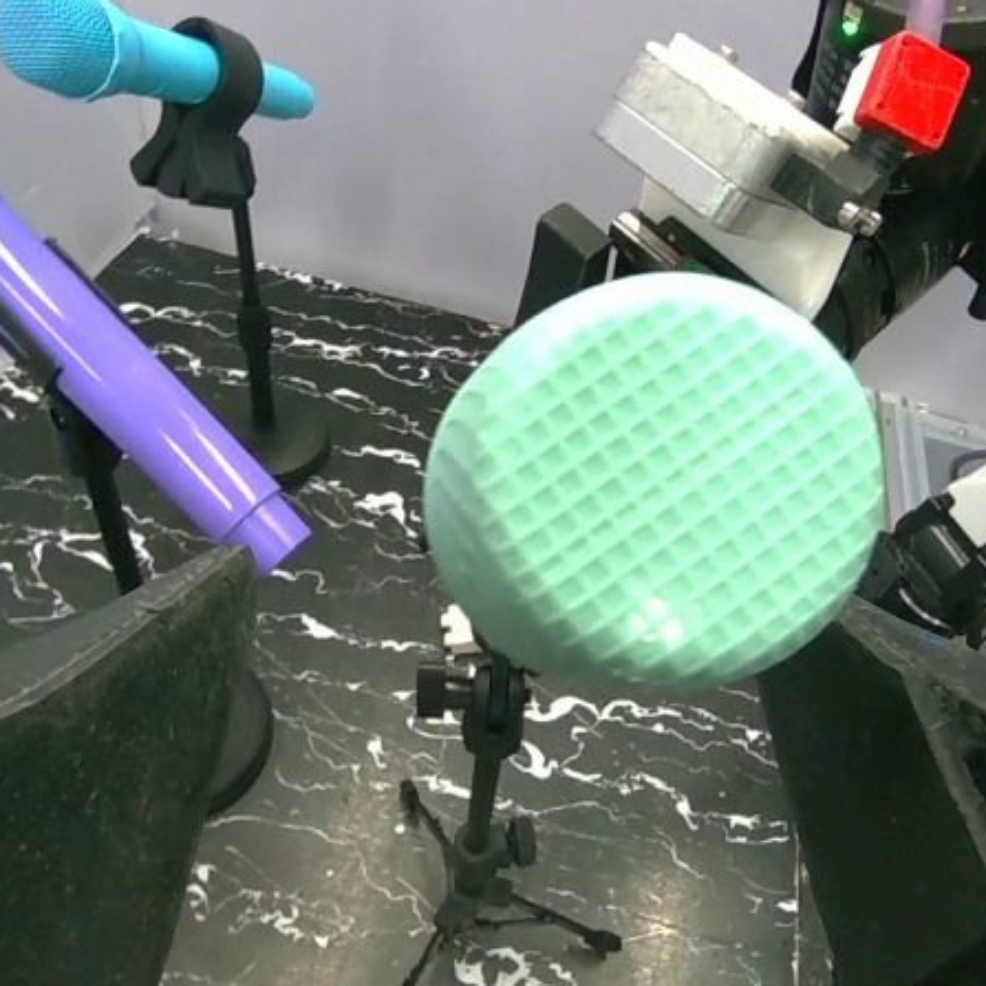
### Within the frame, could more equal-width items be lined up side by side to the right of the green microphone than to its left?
no

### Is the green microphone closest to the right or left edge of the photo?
right

